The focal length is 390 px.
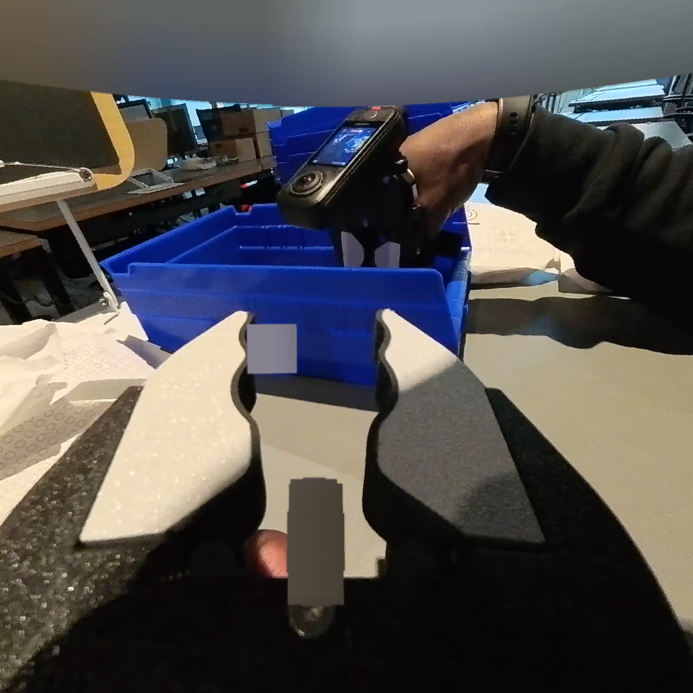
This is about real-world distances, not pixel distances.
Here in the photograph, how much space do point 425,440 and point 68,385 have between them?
0.274 meters

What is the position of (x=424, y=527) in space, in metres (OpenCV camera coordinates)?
(0.013, 0.030, 0.066)

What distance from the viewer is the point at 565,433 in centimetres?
25.9

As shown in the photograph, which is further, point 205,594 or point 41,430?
point 41,430

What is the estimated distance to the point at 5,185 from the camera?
351mm

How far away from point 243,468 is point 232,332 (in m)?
0.050

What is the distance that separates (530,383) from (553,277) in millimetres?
217

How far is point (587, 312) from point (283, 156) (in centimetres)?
51.4

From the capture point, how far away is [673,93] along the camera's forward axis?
392.9cm

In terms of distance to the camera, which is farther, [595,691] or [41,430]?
[41,430]

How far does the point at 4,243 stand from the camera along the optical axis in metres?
1.250

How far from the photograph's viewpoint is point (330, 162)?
26.5cm

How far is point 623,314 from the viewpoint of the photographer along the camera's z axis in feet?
1.250

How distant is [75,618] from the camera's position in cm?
4.9

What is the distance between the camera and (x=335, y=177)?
256 millimetres

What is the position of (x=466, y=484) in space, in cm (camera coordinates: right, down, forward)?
(2.1, 2.5, 7.1)

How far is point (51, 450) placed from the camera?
25.1 cm

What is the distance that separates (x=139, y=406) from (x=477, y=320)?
358mm

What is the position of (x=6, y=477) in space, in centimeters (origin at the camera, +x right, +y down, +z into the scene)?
(-22.1, 8.5, 23.5)
